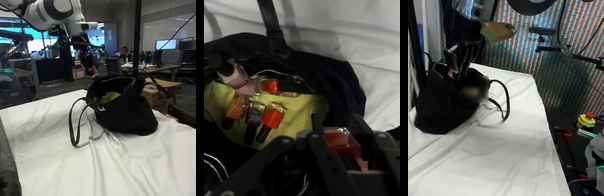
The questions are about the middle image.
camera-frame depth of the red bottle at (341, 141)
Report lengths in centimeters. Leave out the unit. 14.9
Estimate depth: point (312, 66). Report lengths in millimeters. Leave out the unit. 224
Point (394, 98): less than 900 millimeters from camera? yes
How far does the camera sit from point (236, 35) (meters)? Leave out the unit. 0.229
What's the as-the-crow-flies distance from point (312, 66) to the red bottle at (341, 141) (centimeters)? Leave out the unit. 10.2
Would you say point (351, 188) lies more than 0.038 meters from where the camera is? yes
